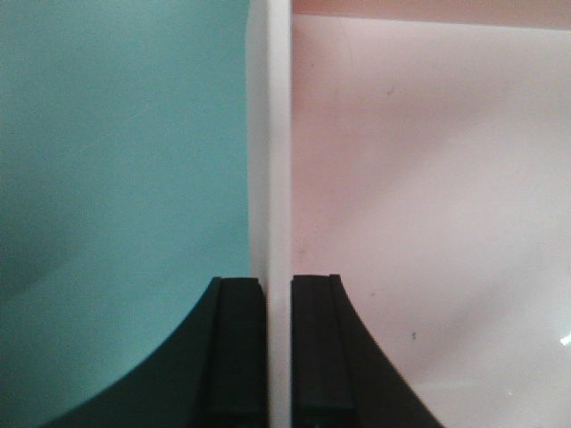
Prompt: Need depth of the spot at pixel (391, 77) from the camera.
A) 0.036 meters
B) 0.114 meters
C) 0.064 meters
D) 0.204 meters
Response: D

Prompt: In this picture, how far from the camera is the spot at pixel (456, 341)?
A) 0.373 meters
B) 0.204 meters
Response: B

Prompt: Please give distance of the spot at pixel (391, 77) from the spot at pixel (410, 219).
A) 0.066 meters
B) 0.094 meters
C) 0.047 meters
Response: A

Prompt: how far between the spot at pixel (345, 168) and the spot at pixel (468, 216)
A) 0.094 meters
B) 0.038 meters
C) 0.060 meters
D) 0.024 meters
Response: C

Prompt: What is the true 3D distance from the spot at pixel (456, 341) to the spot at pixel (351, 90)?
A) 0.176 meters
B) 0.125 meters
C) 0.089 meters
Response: B

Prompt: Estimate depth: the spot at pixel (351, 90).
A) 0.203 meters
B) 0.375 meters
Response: A

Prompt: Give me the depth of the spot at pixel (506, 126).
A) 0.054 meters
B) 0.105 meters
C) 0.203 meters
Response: C

